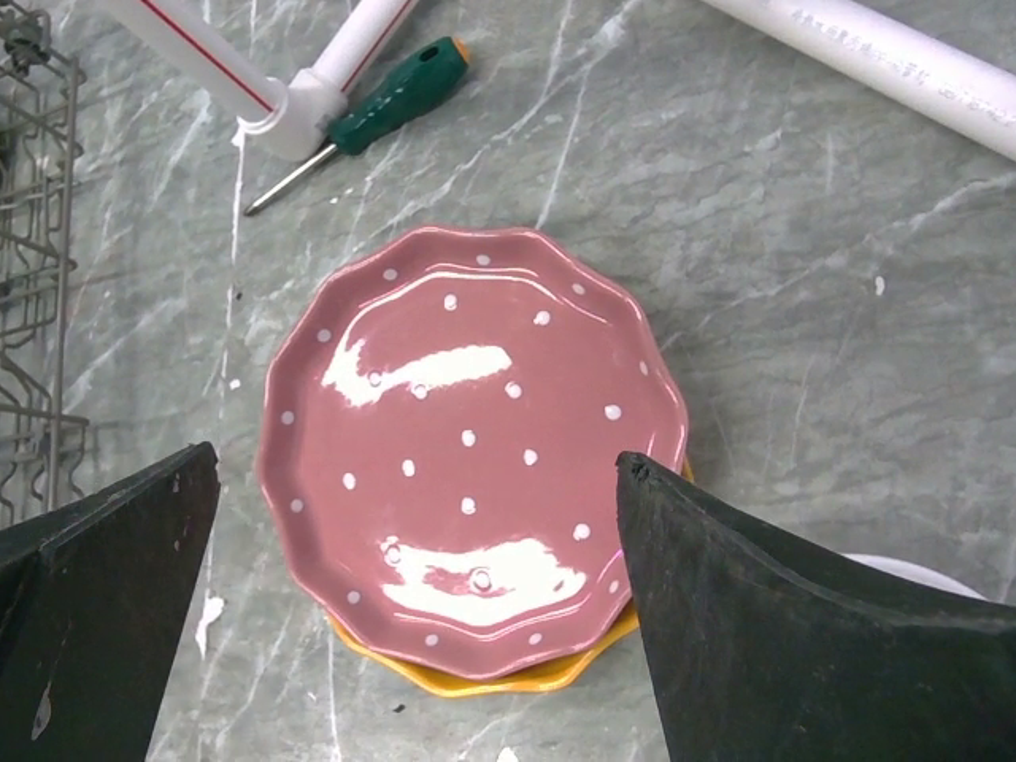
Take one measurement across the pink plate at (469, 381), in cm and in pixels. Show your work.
Actual span ≈ 19.5 cm
Edge pixels: (384, 652), (544, 237)
Span in pixels = √((544 - 384)² + (652 - 237)²) = 445 px
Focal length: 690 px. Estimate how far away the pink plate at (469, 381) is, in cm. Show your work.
Distance from the camera = focal length · actual span / span in pixels = 690 · 19.5 / 445 = 30.2 cm
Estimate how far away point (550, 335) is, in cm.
30.2
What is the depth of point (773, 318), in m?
0.30
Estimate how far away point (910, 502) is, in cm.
27.3
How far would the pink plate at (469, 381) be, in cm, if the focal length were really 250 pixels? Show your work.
Distance from the camera = focal length · actual span / span in pixels = 250 · 19.5 / 445 = 11.0 cm
